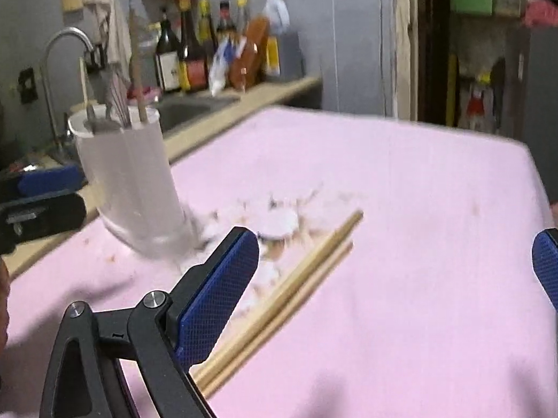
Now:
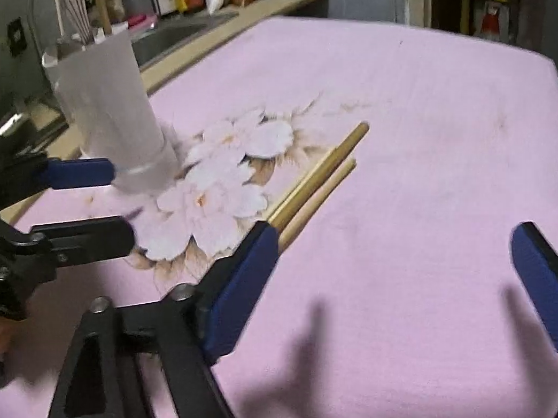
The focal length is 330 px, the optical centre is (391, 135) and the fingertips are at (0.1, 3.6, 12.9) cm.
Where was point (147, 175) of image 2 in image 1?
[171, 244]
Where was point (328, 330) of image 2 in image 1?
[332, 400]
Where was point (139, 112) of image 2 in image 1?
[163, 186]
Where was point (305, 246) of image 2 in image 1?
[310, 316]
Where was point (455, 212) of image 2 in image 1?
[438, 287]
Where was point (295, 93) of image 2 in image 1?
[298, 183]
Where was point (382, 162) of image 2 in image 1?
[375, 244]
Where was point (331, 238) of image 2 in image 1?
[333, 309]
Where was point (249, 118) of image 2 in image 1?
[259, 203]
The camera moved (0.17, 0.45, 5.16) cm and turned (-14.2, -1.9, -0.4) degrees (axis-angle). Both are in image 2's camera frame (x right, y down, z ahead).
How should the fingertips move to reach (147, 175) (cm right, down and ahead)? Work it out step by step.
In image 1: (171, 244)
Lens distortion: too large to triangulate
Estimated depth: about 21.3 cm
Right of the camera: about -19.8 cm
Down from the camera: about 3.3 cm
Offset = (right, down, depth) - fingertips = (-19.8, 3.3, 21.3) - (0.1, 3.6, 12.9) = (-19.9, -0.3, 8.4) cm
Would closing now pinch that exact spot? no
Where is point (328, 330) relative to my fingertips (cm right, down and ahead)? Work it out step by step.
In image 1: (332, 400)
Lens distortion: too large to triangulate
Estimated depth: about 13.9 cm
Right of the camera: about -3.1 cm
Down from the camera: about 9.6 cm
Offset = (right, down, depth) - fingertips = (-3.1, 9.6, 13.9) - (0.1, 3.6, 12.9) = (-3.2, 6.0, 1.0) cm
Would closing now pinch that exact spot? no
